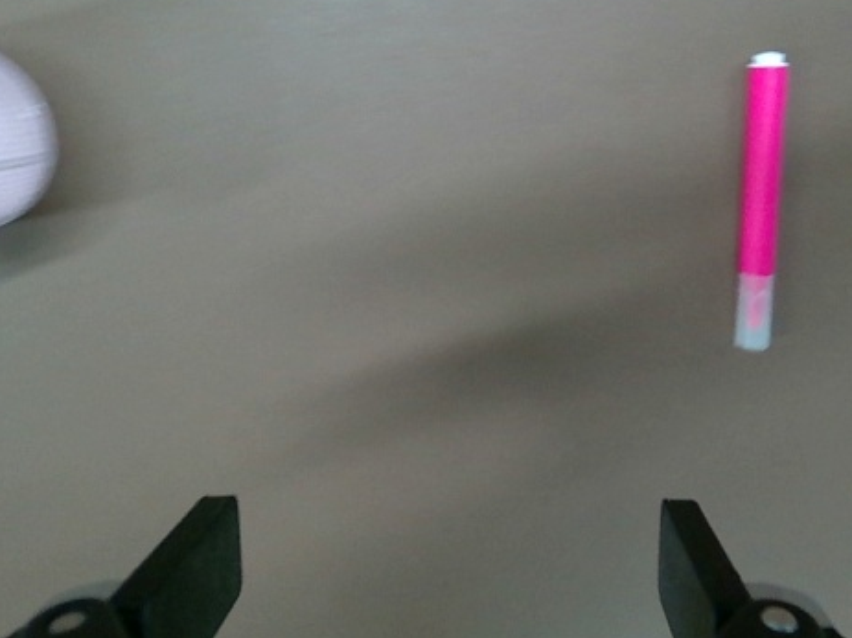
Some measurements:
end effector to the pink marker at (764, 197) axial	148 millimeters
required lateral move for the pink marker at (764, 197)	Right
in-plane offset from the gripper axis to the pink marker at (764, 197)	Right 125 millimeters, up 70 millimeters
